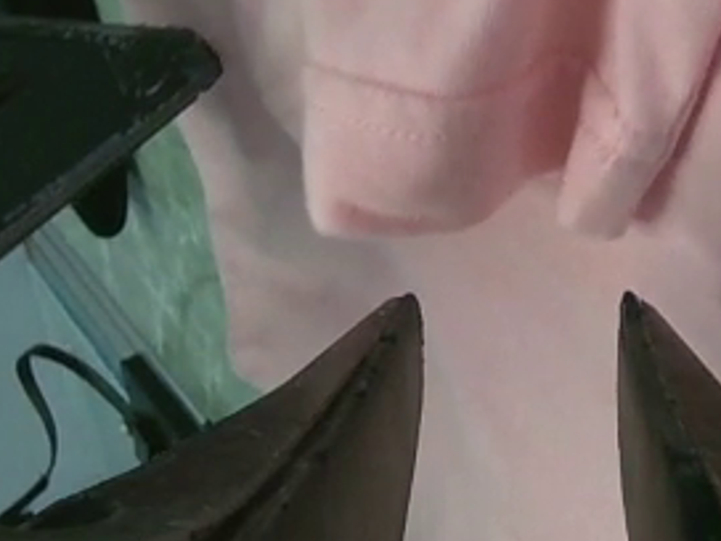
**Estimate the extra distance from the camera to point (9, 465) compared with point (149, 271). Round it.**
Approx. 34 cm.

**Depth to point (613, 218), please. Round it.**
Approx. 16 cm.

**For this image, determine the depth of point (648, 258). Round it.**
Approx. 16 cm.

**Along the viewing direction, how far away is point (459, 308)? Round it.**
Approx. 23 cm.

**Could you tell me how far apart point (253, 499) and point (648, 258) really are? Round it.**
Approx. 10 cm.

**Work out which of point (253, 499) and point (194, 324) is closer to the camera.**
Point (253, 499).

